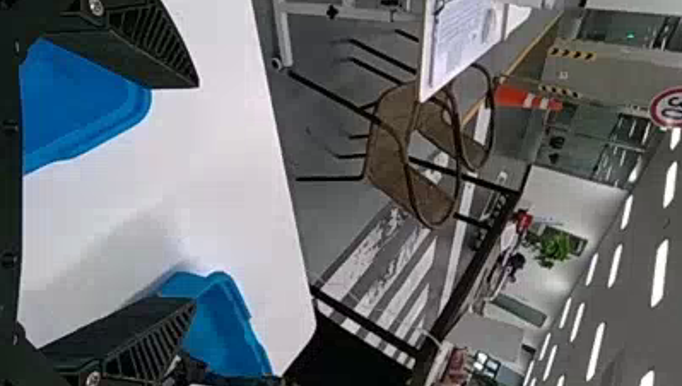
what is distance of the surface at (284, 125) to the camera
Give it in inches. Roughly 66.4 inches
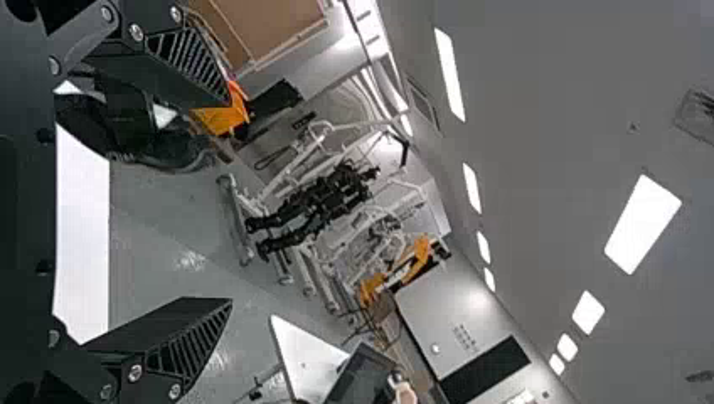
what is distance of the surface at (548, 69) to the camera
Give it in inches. Roughly 104.7 inches
